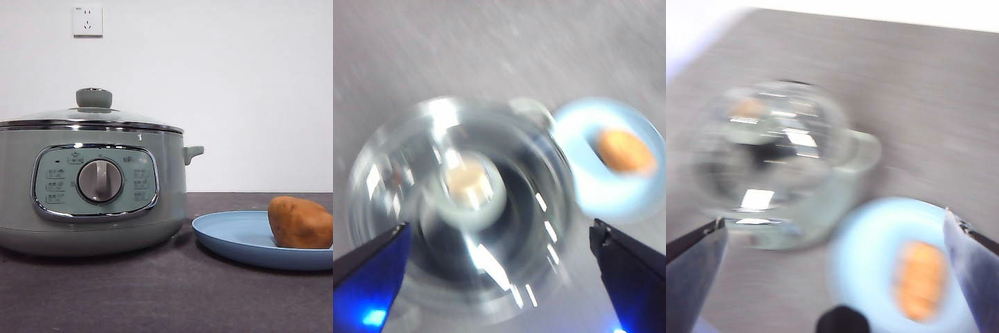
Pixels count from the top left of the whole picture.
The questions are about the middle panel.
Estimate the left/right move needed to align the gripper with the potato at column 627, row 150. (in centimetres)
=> Close to 18.4 cm to the right.
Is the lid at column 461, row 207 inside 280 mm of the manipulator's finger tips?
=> yes
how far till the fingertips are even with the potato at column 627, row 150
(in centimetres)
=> Around 32.8 cm to go.
